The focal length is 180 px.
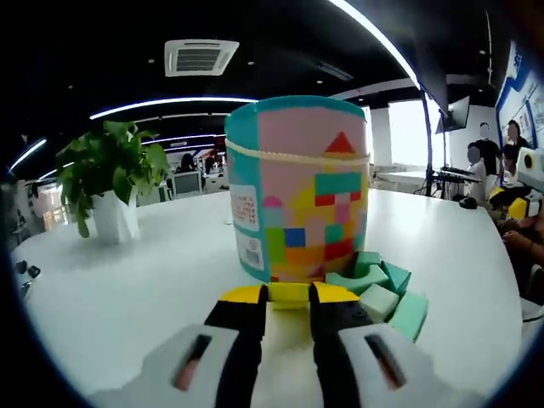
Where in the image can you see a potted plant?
(110, 183)

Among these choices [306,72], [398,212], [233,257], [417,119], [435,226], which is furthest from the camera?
[417,119]

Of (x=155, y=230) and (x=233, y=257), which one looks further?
(x=155, y=230)

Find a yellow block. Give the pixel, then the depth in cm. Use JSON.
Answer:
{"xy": [288, 295], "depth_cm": 11.0}

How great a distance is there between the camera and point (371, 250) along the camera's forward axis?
0.258 metres

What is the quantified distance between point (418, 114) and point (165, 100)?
5.926 metres

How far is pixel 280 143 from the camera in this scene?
15.5cm

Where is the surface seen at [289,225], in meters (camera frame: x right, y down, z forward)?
(0.005, 0.018, 0.172)

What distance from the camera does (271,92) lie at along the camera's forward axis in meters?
3.726

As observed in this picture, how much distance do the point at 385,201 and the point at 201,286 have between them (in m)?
0.617

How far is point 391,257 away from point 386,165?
4918mm

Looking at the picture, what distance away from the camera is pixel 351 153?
16.5cm

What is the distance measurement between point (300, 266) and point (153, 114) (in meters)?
5.411

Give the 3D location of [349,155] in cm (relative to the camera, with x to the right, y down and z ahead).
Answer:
(6.5, -5.1, 16.4)

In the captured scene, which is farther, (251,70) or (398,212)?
(251,70)

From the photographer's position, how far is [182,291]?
7.05 inches

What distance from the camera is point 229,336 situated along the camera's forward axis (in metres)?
0.054

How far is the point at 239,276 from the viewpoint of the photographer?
217 millimetres

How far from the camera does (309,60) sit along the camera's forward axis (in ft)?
7.895
